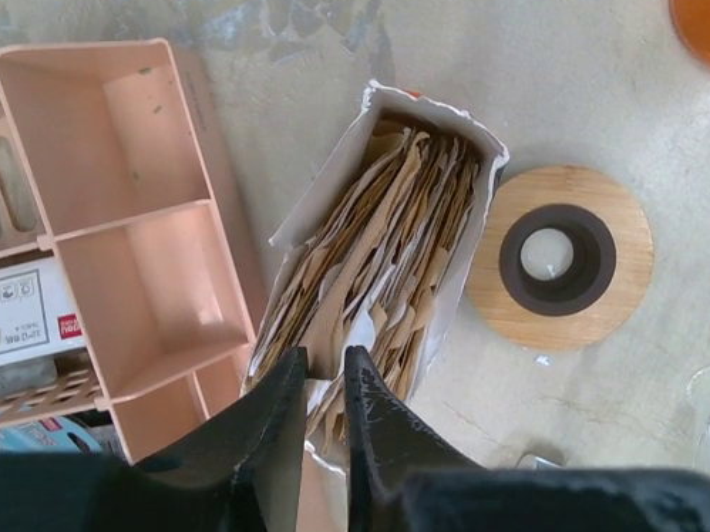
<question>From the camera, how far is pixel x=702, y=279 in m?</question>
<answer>~0.312 m</answer>
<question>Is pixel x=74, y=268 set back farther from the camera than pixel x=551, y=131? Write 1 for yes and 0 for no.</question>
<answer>0</answer>
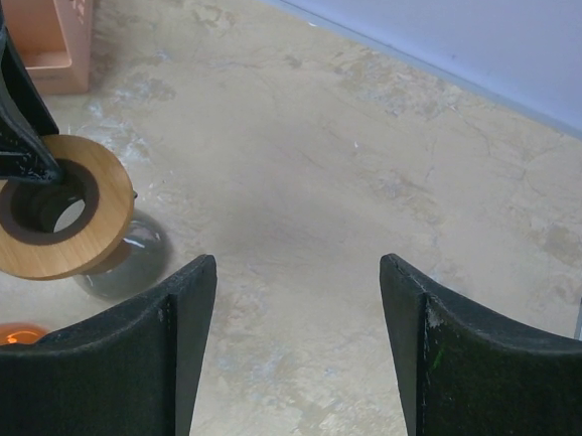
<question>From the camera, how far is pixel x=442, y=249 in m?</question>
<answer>~0.417 m</answer>
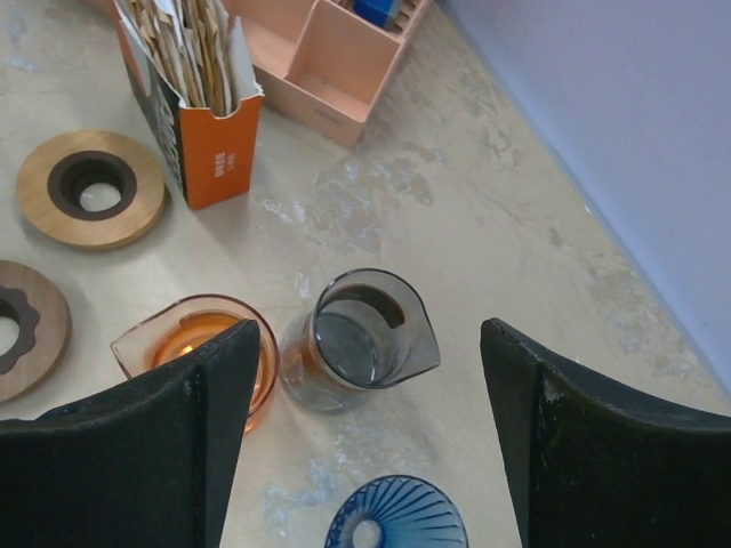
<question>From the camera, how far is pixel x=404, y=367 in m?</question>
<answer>~0.272 m</answer>
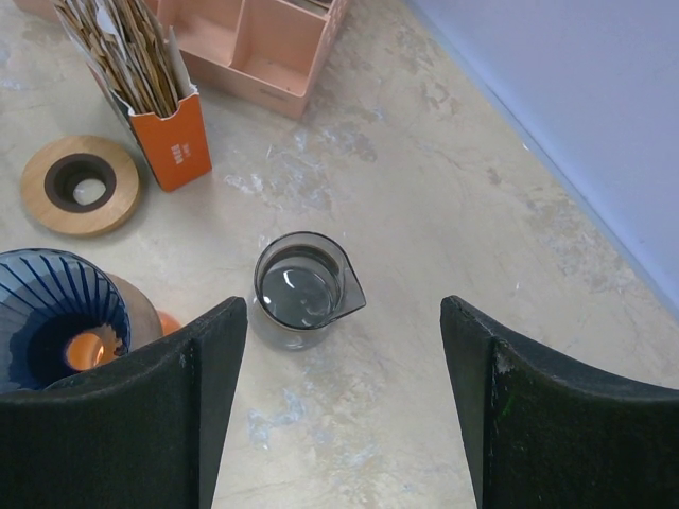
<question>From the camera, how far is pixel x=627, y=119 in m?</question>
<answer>~0.453 m</answer>
